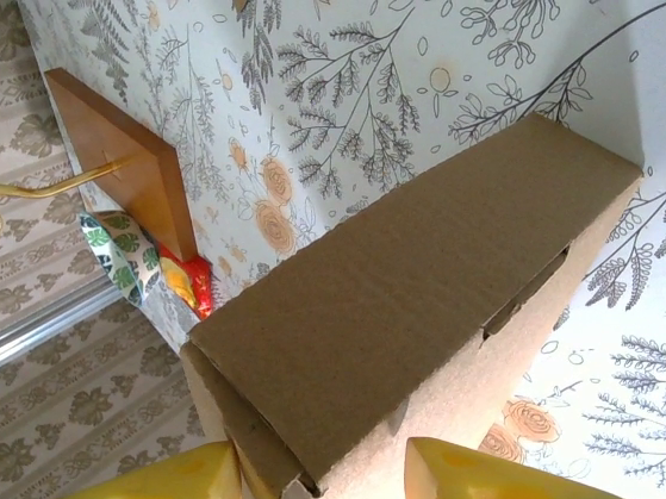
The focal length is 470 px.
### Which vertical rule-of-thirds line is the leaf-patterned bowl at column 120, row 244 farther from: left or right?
right

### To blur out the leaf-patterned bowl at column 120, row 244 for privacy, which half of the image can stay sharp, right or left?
right

